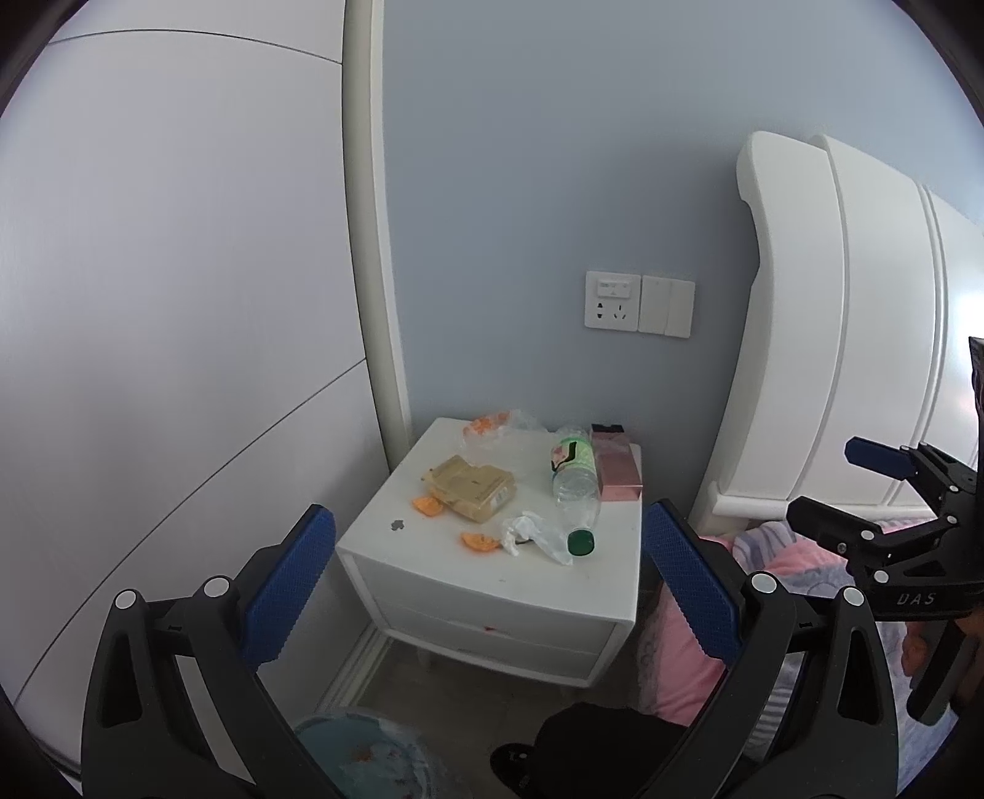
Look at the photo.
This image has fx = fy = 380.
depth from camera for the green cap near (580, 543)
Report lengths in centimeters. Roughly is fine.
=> That's 41 cm.
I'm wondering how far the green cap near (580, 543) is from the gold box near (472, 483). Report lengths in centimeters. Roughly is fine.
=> Straight line: 17 cm.
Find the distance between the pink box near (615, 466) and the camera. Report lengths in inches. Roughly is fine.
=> The depth is 21 in.
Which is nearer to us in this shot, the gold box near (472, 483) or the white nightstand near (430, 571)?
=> It's the white nightstand.
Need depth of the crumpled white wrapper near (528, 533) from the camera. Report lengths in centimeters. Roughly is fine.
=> Maybe 44 cm.
